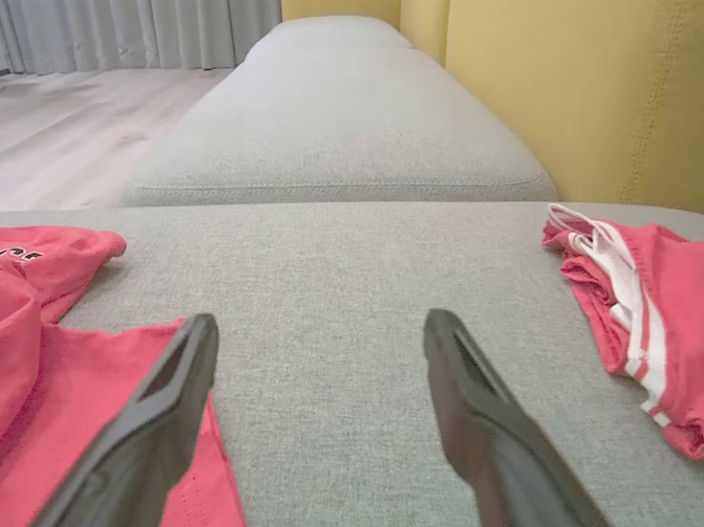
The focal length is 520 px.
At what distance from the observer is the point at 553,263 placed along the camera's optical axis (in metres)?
0.346

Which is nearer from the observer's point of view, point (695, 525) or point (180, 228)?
point (695, 525)

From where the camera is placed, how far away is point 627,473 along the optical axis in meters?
0.204

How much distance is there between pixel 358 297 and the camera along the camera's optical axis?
299mm

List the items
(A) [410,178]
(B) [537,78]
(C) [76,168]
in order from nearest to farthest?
(A) [410,178] < (B) [537,78] < (C) [76,168]

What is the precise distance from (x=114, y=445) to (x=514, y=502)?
0.056 metres

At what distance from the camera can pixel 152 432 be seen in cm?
7.5

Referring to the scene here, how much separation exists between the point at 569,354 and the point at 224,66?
3718 mm

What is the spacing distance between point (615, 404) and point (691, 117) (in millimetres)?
430

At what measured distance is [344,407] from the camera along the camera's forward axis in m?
0.225

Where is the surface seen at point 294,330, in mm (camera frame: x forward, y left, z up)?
(269, 31, -35)

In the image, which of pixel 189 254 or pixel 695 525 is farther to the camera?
pixel 189 254

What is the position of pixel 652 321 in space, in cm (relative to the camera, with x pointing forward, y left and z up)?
(24.8, -13.9, -2.7)

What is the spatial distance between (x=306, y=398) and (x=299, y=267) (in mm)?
115

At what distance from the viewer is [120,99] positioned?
8.867ft

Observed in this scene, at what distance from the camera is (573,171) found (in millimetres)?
656

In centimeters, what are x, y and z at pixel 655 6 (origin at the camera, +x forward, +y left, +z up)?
(52.3, -29.3, 24.9)

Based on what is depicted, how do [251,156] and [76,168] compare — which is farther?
[76,168]

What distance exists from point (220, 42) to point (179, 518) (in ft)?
12.389

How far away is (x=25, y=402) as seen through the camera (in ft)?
0.685

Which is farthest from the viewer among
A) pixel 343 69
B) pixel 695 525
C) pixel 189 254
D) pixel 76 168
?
pixel 76 168

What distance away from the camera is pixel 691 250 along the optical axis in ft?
0.977

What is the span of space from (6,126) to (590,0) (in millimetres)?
2459
